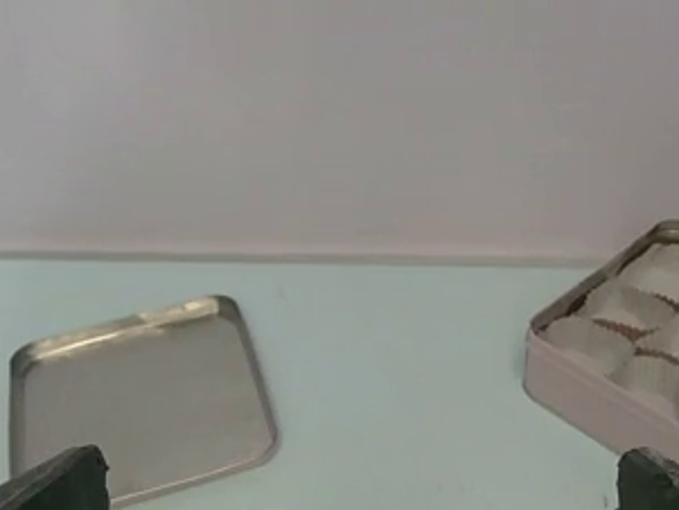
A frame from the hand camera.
Question: Relative to the camera, is pixel (461,427) farther off than pixel (62,292)? Reply YES or NO.
Answer: NO

Question: For this image, is pixel (222,93) less than 50 inches away from the camera? Reply YES or NO.
Answer: YES

Question: Pixel (463,181) and pixel (441,504): which is further from the camera?
Answer: My answer is pixel (463,181).

Question: Please tell me the depth of pixel (75,39) as seen from the camera. (in inches)
Answer: 28.1 inches from the camera.

Question: Say the depth of pixel (621,179). (in inches)
Answer: The camera is 27.6 inches from pixel (621,179).

Question: Estimate how far pixel (461,427) lies from pixel (463,181) in the physical scene. (in inches)
Answer: It comes to 8.6 inches.

Question: For the log: distance between pixel (222,93) and pixel (441,504)? (in inches)
Answer: approx 14.4 inches

